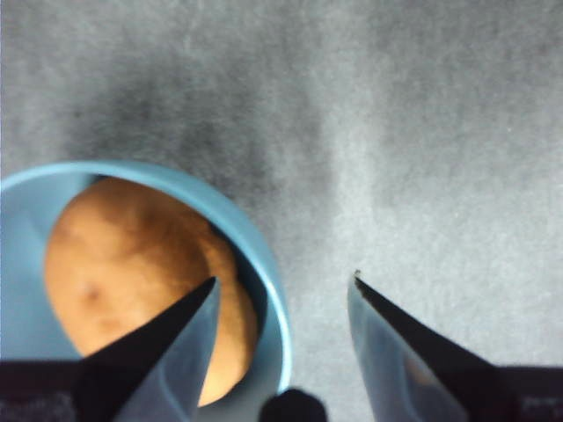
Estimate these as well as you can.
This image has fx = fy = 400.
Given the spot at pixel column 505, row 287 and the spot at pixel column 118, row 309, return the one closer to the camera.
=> the spot at pixel column 118, row 309
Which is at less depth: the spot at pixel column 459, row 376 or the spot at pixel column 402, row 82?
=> the spot at pixel column 459, row 376
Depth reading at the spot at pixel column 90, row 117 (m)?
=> 0.170 metres
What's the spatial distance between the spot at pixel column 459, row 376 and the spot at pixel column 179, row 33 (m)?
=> 0.149 metres
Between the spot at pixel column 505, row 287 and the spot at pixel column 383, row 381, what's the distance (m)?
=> 0.101 metres
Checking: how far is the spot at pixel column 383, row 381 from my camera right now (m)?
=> 0.100 metres
